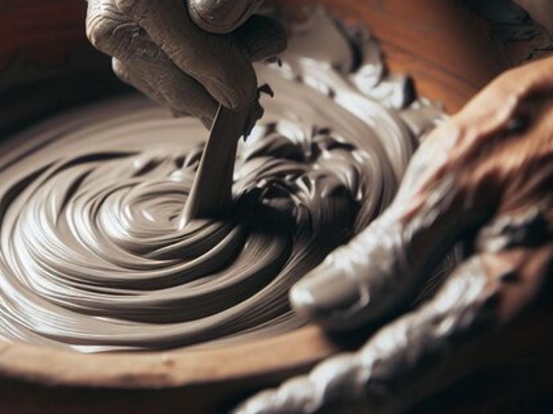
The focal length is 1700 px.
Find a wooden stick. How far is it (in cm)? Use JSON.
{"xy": [216, 167], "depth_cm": 64.7}
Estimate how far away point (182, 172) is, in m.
0.691
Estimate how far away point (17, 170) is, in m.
0.711
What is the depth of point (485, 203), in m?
0.539
